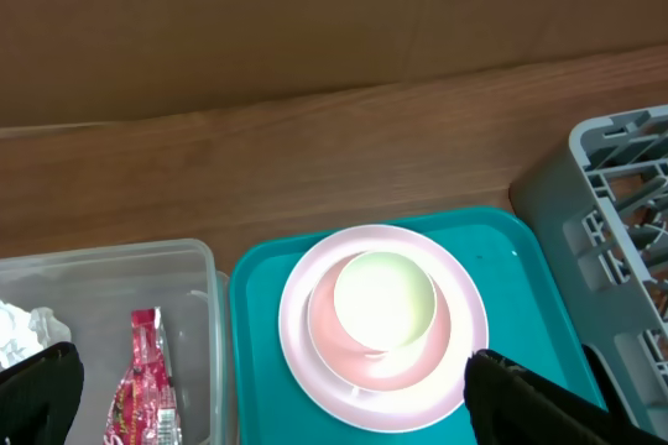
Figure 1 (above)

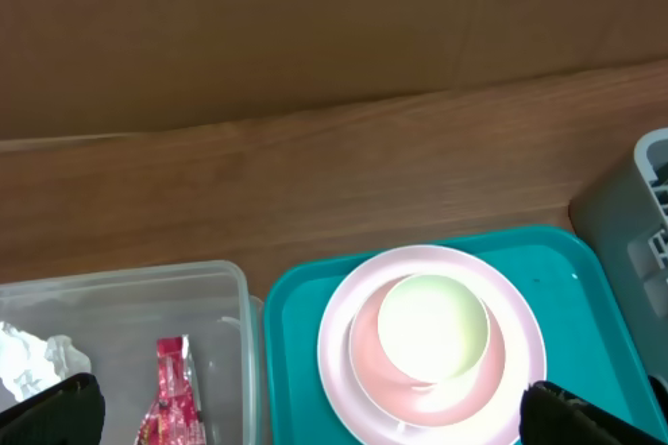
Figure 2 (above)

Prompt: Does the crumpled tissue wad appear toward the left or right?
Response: left

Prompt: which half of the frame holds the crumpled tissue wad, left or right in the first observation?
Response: left

